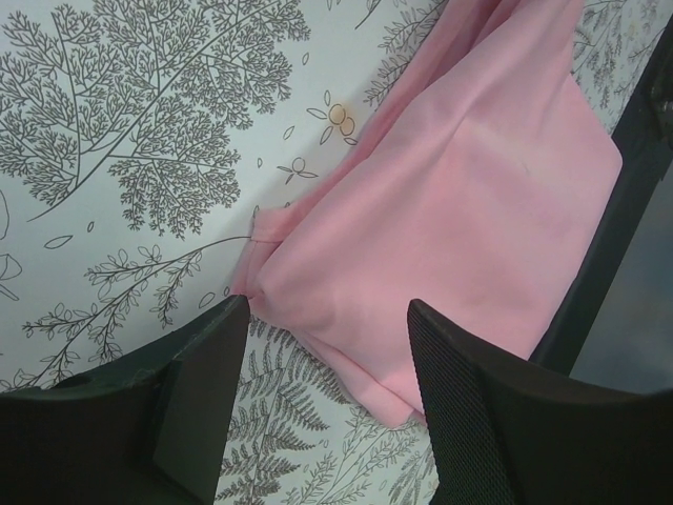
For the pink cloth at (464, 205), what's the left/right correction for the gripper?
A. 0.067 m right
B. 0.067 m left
A
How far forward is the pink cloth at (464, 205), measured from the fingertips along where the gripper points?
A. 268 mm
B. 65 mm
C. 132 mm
B
